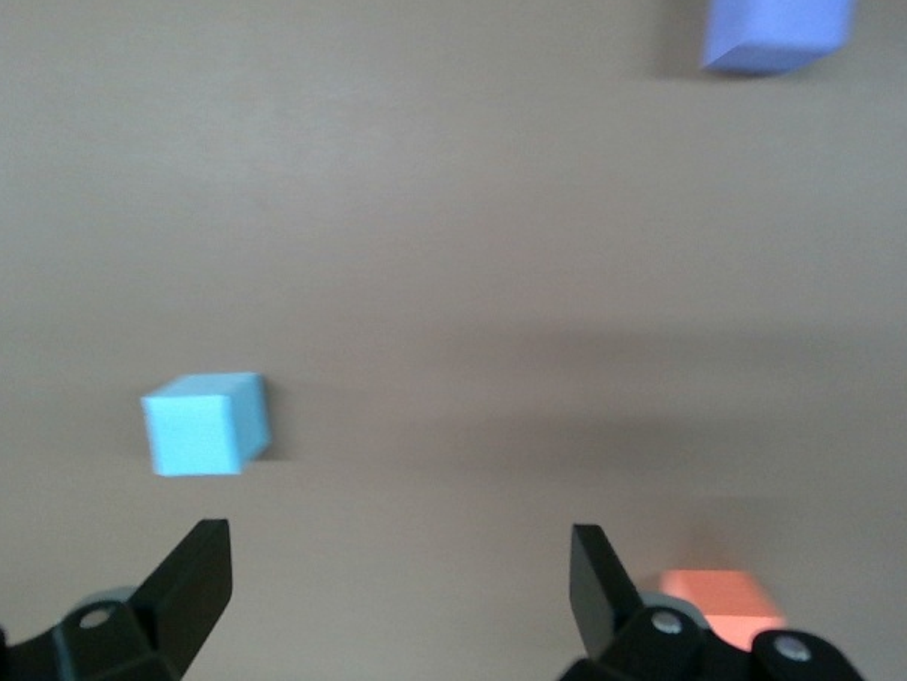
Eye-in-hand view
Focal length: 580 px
Would the orange block at pixel 722,603 have to move rightward in the picture to reach its centre?
(A) yes
(B) no
B
From the middle of the image, which direction, left or right, should a sideways sweep go so that it reaches the border having never met the blue block at pixel 207,424?
(A) right
(B) left
A
Which side of the orange block at pixel 722,603 is its far side from the gripper, right or left, as the camera sees it?
(A) right
(B) left
A
If pixels are streamed from the bottom row upward, does the blue block at pixel 207,424 arrive after the orange block at pixel 722,603?
(A) no
(B) yes
B
